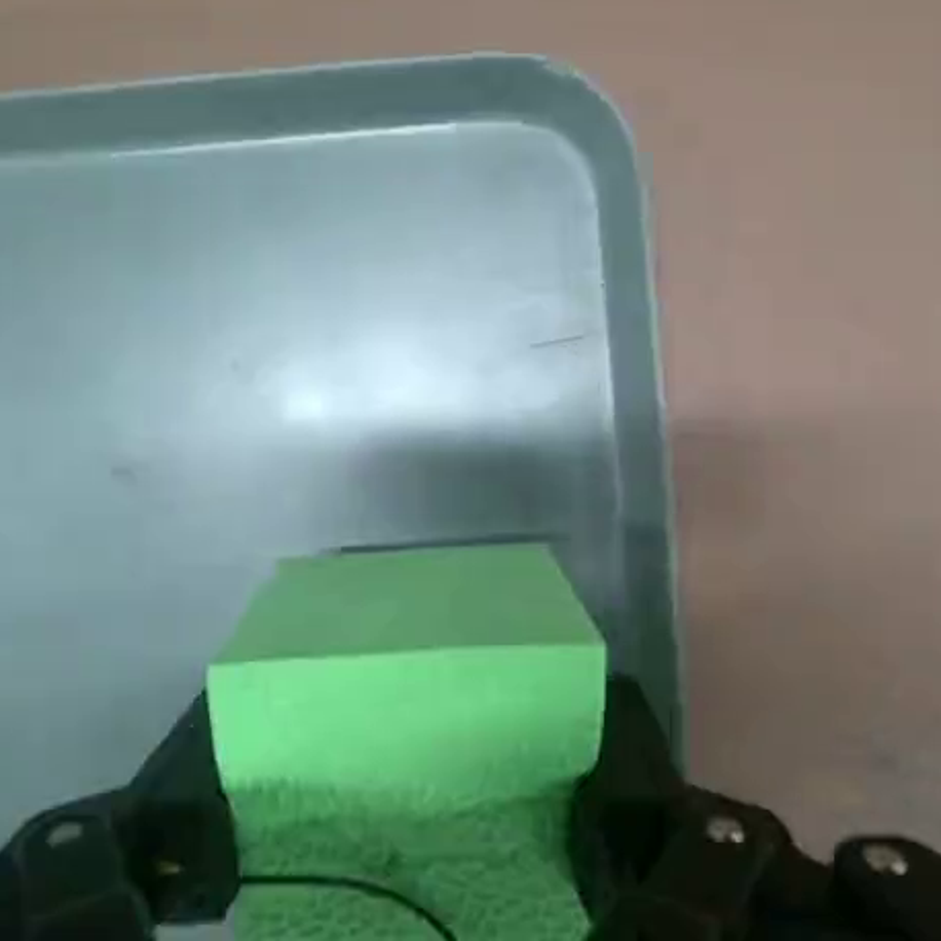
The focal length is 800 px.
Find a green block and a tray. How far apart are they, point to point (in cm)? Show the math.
Green block: at (405, 699), depth: about 10.9 cm
Tray: at (159, 340), depth: about 20.5 cm
Difference across the image: about 9.6 cm
Depth difference = 20.5 - 10.9 = 9.6 cm
Distance = sqrt(difference across the image^2 + depth difference^2) = sqrt(9.6^2 + 9.6^2) = 13.6 cm
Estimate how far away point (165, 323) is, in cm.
20.4
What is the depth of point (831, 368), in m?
0.20
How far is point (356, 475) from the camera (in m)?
0.21
